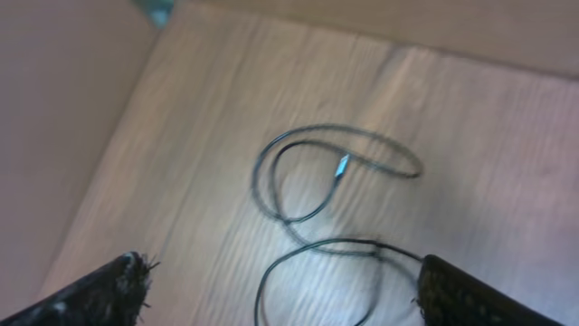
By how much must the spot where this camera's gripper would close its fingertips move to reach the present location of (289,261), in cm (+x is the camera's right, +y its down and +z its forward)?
(0.4, 9.5, 28.8)

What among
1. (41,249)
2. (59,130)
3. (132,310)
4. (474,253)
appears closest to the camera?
(132,310)

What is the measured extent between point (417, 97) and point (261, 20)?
27.0cm

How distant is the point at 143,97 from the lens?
489 mm

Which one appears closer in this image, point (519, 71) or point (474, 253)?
point (474, 253)

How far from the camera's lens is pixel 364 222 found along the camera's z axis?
0.374m

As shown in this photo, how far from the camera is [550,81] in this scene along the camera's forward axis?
0.361 m

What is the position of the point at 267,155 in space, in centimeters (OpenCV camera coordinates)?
(-2.8, -0.9, 42.0)

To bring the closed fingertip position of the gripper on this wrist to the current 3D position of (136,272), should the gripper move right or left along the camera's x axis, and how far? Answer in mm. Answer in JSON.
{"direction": "left", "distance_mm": 44}

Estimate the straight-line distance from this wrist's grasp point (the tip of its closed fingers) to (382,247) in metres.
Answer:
0.301

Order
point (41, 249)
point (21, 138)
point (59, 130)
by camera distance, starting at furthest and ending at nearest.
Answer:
point (41, 249), point (59, 130), point (21, 138)

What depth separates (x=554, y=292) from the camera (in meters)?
0.317

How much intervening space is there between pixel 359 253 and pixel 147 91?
41.7 centimetres

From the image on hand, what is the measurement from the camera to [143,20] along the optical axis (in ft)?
1.570

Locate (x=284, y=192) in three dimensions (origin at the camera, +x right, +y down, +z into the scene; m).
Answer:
(-0.003, 0.042, 0.404)

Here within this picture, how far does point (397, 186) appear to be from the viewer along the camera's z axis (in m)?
0.374

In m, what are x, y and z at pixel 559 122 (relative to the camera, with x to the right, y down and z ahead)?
(0.328, -0.047, 0.349)

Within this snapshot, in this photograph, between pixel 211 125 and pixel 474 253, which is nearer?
pixel 474 253

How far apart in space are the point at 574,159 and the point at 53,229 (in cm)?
70.8

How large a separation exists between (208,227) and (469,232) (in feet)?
1.100

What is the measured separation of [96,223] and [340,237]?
37.7cm

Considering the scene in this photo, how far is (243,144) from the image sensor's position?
1.415 feet

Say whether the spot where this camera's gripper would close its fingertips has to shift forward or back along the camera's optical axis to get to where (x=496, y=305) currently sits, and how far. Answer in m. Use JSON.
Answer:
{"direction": "back", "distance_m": 0.033}

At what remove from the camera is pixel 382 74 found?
408mm

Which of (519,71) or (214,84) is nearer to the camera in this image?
(519,71)

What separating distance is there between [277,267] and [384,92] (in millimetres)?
276

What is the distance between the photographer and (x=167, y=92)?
48.0cm
